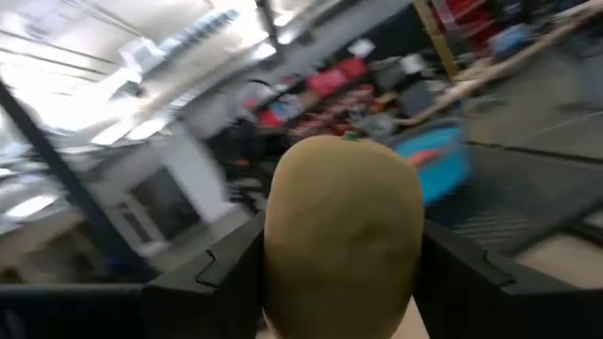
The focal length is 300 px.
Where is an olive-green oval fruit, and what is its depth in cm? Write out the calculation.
Location: (344, 230)
Endpoints: (265, 237), (420, 237)
Span in pixels = 420 - 265 = 155 px
Actual span ≈ 4.3 cm
Distance from the camera = focal length × actual span / span in pixels = 300 × 4.3 / 155 = 8.3 cm
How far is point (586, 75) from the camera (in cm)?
222.7
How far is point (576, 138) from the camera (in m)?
2.189
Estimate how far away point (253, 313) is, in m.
0.081
